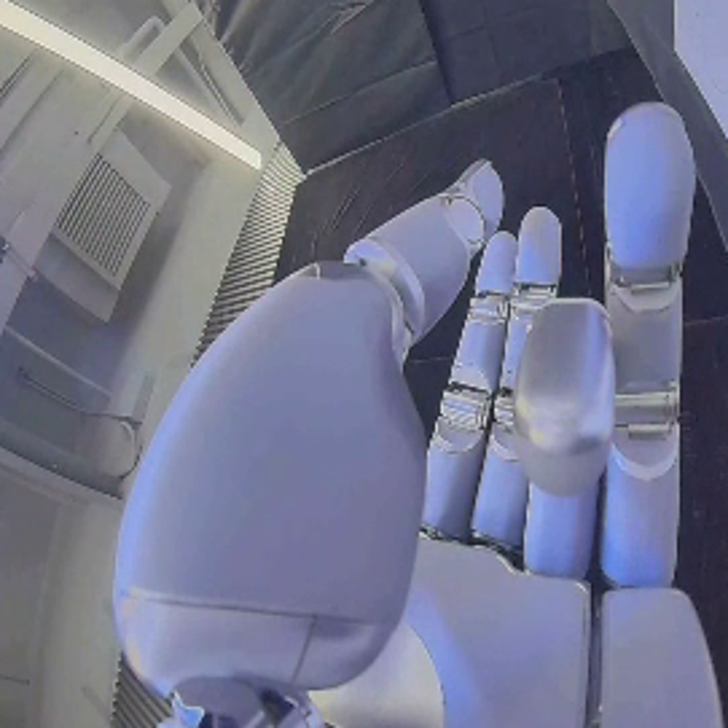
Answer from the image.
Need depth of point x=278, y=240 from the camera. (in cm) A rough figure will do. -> About 132 centimetres
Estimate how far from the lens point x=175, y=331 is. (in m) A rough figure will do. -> About 1.66 metres
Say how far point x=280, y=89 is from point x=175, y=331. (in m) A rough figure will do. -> About 1.02 metres
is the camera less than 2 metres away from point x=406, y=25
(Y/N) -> Y
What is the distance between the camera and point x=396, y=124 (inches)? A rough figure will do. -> About 47 inches
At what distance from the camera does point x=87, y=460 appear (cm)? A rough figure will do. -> About 138 centimetres
